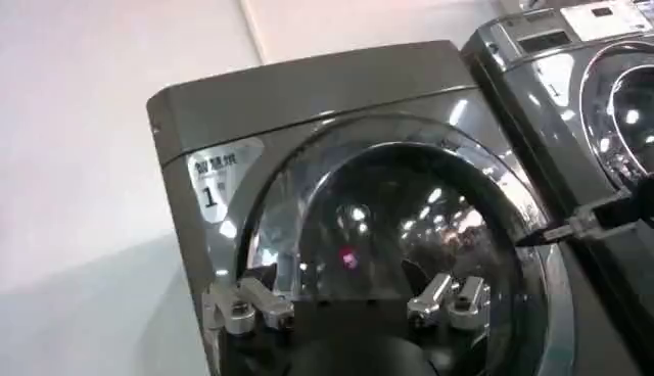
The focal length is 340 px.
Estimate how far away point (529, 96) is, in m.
0.739
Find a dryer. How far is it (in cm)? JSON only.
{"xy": [355, 205], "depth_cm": 58.6}
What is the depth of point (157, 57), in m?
1.444
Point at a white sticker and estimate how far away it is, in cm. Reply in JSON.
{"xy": [600, 19], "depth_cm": 82.6}
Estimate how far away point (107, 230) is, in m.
1.170
